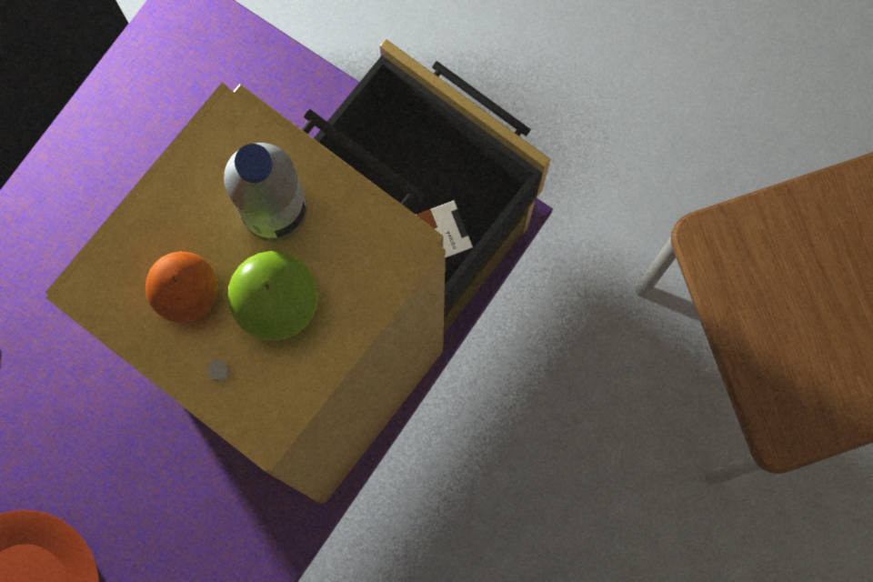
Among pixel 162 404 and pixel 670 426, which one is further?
pixel 670 426

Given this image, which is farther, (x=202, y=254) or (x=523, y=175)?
(x=523, y=175)

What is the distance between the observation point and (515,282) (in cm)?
270.3

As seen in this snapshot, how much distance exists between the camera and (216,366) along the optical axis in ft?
4.107

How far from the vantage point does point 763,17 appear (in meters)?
2.810

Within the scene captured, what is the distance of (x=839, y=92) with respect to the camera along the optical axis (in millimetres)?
2779

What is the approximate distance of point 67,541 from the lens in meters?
1.822

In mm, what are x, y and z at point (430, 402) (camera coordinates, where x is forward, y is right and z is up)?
(2657, -11, -212)

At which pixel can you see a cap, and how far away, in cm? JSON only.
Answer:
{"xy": [218, 370], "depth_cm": 125.1}

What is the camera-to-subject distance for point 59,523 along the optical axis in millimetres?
1822

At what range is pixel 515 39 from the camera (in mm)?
2801

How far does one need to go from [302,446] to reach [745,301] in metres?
1.106

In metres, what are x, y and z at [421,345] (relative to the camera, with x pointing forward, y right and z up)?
(1.619, -0.017, -0.063)

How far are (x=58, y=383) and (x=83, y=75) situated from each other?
881 millimetres

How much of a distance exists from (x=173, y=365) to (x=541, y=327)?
1.485 metres

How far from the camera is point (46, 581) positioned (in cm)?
182.2

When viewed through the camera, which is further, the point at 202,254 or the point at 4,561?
the point at 4,561

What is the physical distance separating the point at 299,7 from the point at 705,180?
88.2 cm
